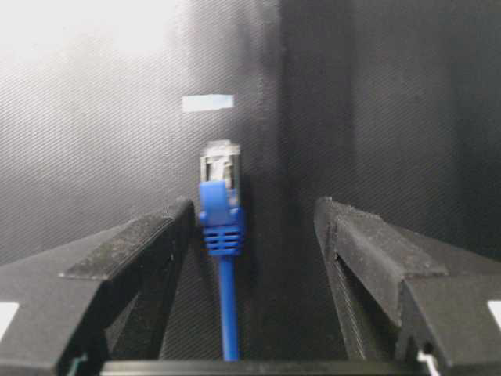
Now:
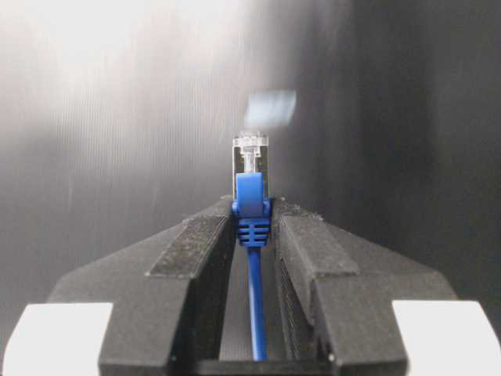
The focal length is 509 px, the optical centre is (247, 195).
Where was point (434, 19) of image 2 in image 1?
out of view
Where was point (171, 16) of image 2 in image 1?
out of view
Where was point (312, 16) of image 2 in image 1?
out of view
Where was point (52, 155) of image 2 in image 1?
out of view
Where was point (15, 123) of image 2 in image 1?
out of view
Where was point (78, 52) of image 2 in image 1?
out of view
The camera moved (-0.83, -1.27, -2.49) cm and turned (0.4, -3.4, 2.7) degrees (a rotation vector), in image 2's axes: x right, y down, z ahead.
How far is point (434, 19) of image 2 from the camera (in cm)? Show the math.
In image 1: out of view, so can't triangulate
Depth by eye ~ 16.2 cm
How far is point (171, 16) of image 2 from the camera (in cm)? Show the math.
In image 1: out of view, so can't triangulate
Depth by eye ~ 17.5 cm
